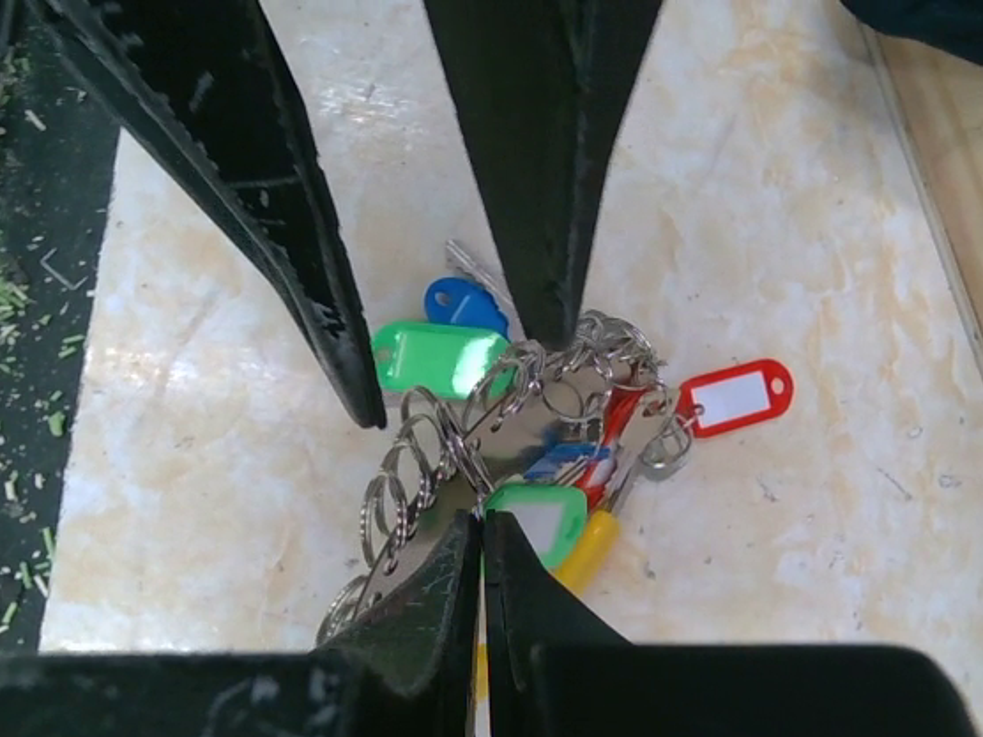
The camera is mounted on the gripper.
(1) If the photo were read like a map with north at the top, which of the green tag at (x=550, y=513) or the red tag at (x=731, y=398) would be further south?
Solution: The green tag
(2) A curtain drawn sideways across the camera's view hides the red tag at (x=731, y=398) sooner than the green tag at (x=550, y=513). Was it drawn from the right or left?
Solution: Right
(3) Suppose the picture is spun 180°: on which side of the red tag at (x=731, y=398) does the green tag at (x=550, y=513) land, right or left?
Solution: Right
